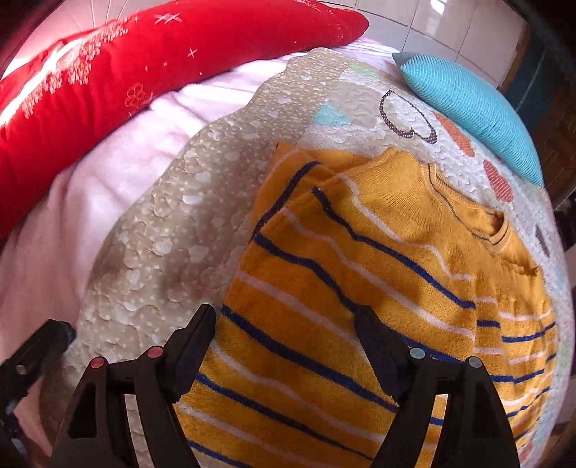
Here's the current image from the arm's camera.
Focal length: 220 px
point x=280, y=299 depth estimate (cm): 11
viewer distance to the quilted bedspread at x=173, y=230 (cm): 15
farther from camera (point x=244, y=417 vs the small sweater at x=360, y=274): small sweater at x=360, y=274
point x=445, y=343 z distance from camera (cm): 10
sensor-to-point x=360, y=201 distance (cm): 14
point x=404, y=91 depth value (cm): 31
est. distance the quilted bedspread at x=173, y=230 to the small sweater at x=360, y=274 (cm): 13
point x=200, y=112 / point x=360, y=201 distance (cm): 22
